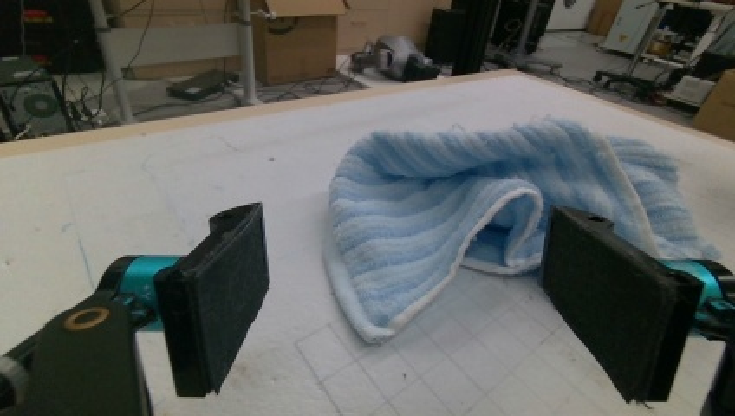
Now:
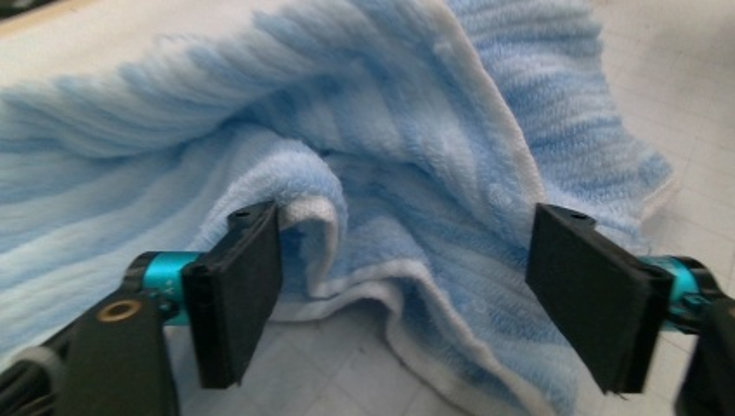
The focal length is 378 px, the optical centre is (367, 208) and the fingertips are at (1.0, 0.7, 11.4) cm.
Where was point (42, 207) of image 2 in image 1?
[365, 189]
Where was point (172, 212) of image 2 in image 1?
[424, 209]
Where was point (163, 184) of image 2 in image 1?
[419, 195]
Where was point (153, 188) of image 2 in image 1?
[413, 196]
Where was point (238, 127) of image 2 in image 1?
[468, 175]
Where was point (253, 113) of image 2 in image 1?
[477, 171]
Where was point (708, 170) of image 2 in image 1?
out of view
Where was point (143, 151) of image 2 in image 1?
[416, 176]
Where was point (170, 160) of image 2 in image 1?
[423, 185]
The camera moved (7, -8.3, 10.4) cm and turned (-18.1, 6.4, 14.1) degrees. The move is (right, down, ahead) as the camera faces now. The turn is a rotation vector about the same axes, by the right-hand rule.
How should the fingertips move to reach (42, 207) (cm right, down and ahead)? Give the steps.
In image 1: (365, 189)
Lens distortion: small
Corrected for the turn = (365, 189) rotated by (18.1, -6.4, -14.1) degrees = (301, 70)
Parallax in x = 301 − 42 = 259 px
Pixels from centre = 301 − 367 = -66 px
Depth = (focal length × move right − pixels from centre × move ahead) ÷ parallax = (378 × 7 − (-66) × 10.4) ÷ 259 = (2646 − (-686.4)) ÷ 259 = 3332.4 ÷ 259 = 12.9 cm
Right of the camera = (x − centre x) × depth ÷ focal length = (42 − 367) × 12.9 ÷ 378 = -11.1 cm
Down from the camera = (y − centre y) × depth ÷ focal length = (207 − 208) × 12.9 ÷ 378 = 0.0 cm
Offset = (right, down, depth) − fingertips = (-11.1, 0.0, 12.9) − (1.0, 0.7, 11.4) = (-12.1, -0.7, 1.5) cm
Between the fingers? no
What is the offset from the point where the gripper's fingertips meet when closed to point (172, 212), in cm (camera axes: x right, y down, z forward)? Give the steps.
In image 1: (424, 209)
Lens distortion: small
Corrected for the turn = (424, 209) rotated by (18.1, -6.4, -14.1) degrees = (367, 78)
Parallax in x = 367 − 172 = 195 px
Pixels from centre = 367 − 367 = 0 px
Depth = (focal length × move right − pixels from centre × move ahead) ÷ parallax = (378 × 7 − 0 × 10.4) ÷ 195 = (2646 − 0) ÷ 195 = 2646 ÷ 195 = 13.6 cm
Right of the camera = (x − centre x) × depth ÷ focal length = (172 − 367) × 13.6 ÷ 378 = -7.0 cm
Down from the camera = (y − centre y) × depth ÷ focal length = (212 − 208) × 13.6 ÷ 378 = 0.1 cm
Offset = (right, down, depth) − fingertips = (-7.0, 0.1, 13.6) − (1.0, 0.7, 11.4) = (-8.0, -0.6, 2.2) cm
Between the fingers? no
